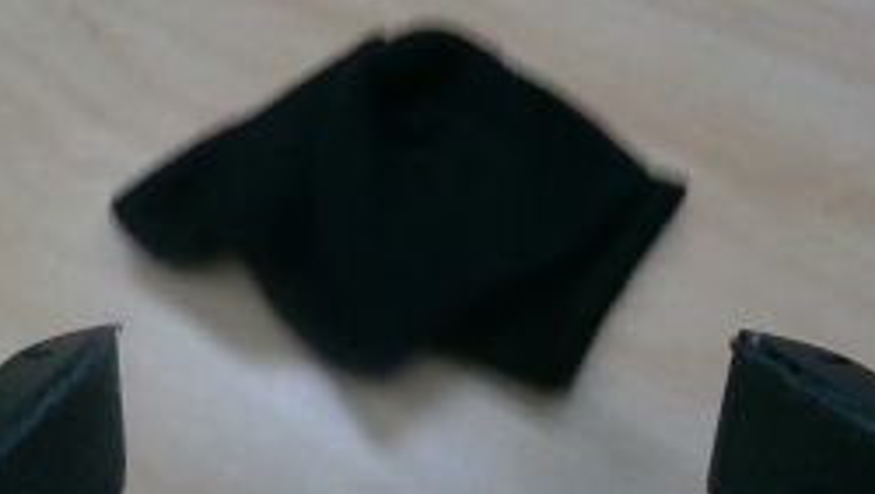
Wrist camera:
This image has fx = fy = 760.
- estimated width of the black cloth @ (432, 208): 4 inches.
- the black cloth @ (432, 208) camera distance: 7 inches.
